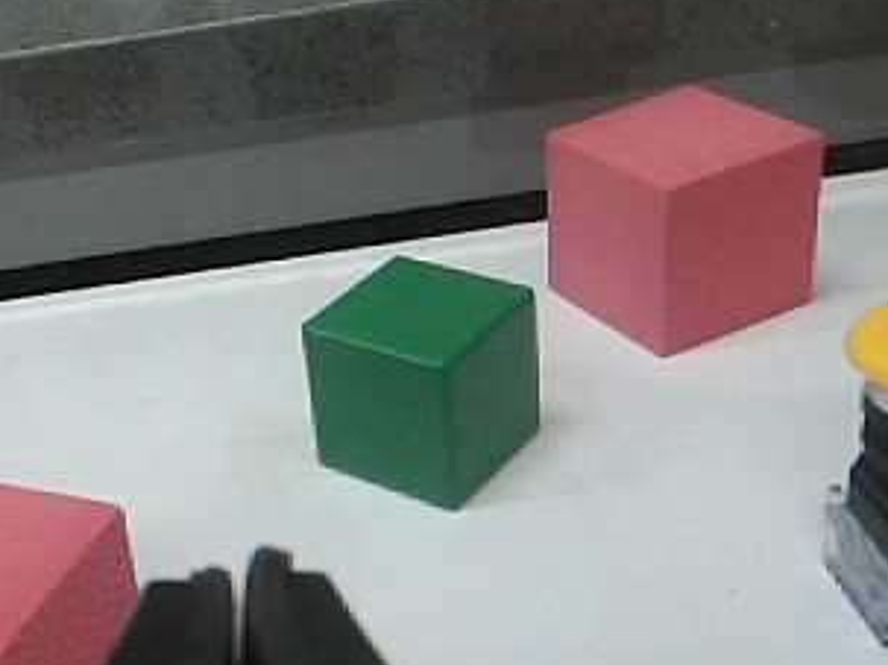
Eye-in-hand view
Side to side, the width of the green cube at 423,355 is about 0.065 m.
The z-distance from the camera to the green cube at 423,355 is 0.381 m.
